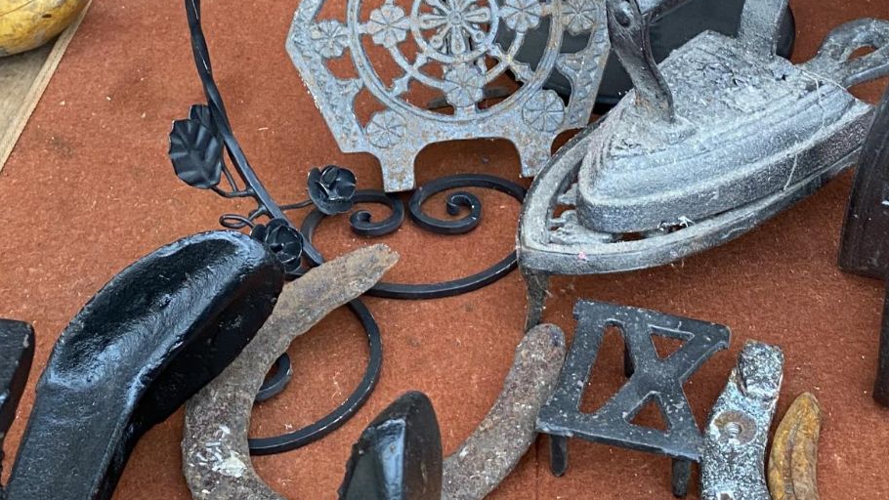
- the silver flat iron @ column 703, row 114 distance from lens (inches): 33
